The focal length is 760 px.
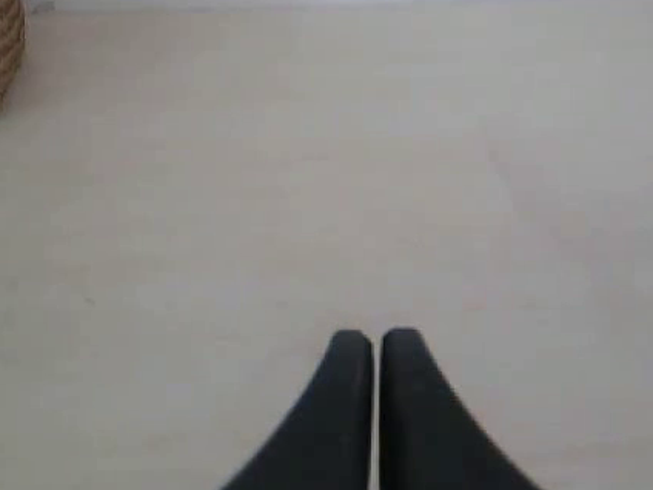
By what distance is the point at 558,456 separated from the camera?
0.300m

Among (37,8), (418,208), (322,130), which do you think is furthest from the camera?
(37,8)

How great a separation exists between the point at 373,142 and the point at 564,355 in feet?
0.640

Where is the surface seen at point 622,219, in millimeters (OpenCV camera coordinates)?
(162, -14, 406)

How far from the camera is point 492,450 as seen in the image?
0.273 feet

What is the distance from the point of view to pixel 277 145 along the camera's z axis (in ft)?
1.566

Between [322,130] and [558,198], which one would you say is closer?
[558,198]

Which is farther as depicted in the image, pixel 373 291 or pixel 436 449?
pixel 373 291

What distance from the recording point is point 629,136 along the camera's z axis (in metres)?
0.469

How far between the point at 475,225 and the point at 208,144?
17.9 centimetres

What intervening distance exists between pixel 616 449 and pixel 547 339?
0.059 meters

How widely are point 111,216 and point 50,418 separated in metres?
0.132

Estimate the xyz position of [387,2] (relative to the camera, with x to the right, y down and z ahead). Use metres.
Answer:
(0.052, -0.208, 0.636)

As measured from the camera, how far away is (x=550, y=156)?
45.6cm

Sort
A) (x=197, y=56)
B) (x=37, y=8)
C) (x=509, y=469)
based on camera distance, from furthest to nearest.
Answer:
(x=37, y=8) → (x=197, y=56) → (x=509, y=469)

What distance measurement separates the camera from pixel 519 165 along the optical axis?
44.9cm

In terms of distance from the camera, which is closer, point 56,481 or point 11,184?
point 56,481

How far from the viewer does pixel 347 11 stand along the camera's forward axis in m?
0.629

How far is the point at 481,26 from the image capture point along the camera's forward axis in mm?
601

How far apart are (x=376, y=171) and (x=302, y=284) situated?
104 millimetres

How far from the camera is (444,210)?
1.382 ft

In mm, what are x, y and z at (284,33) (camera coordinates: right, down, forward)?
(-34, -170, 601)

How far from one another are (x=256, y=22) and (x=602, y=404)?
1.402 feet
